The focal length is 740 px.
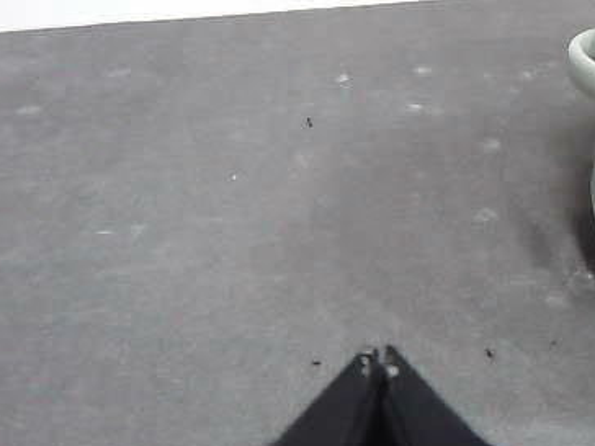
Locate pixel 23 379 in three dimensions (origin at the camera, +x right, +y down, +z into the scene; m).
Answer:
(-0.112, 0.065, 0.321)

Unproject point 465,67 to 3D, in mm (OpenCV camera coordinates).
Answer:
(133, -124, 581)

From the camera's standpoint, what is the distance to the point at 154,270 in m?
0.380

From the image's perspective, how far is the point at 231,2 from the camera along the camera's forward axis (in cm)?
77.1

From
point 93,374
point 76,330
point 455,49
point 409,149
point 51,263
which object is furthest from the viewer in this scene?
point 455,49

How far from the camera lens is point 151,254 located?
39.3 cm

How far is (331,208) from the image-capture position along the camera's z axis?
41.6cm

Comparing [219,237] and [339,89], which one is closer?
[219,237]

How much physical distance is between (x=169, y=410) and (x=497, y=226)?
0.190 m

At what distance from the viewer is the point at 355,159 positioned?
0.463 m

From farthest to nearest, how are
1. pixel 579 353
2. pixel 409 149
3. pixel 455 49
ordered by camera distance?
pixel 455 49, pixel 409 149, pixel 579 353

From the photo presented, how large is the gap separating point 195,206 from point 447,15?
0.384 meters

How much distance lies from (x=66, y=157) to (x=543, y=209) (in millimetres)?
308

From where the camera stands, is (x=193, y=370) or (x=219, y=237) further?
(x=219, y=237)

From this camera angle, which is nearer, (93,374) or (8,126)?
(93,374)

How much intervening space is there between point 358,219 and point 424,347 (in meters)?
0.110

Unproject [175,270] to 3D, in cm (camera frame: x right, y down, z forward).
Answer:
(-6.0, 2.4, 37.8)

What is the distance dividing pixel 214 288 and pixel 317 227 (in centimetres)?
6.9

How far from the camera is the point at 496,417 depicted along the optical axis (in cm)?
27.2

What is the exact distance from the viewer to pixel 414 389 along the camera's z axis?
111mm

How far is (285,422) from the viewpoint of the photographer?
0.283 m

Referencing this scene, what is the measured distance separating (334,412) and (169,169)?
38.8cm

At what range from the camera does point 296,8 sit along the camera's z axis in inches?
30.12
